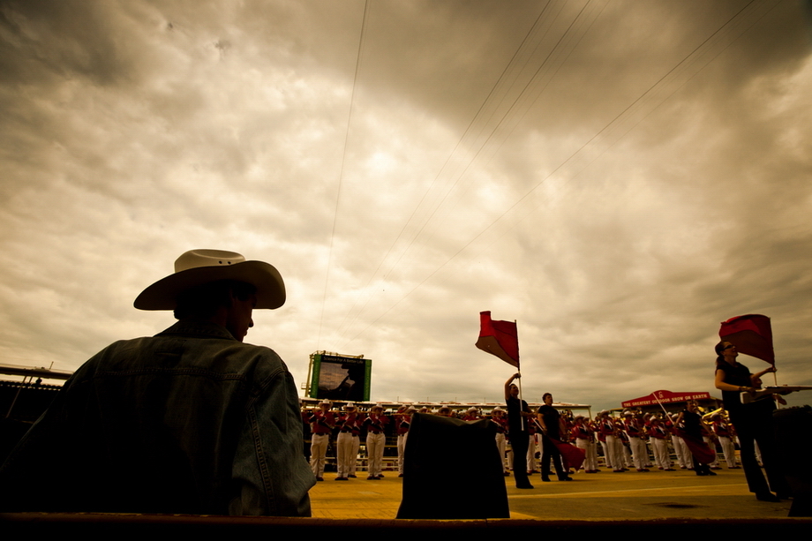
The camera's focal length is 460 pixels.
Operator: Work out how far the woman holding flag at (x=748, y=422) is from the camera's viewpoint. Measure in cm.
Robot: It's 462.0 cm away.
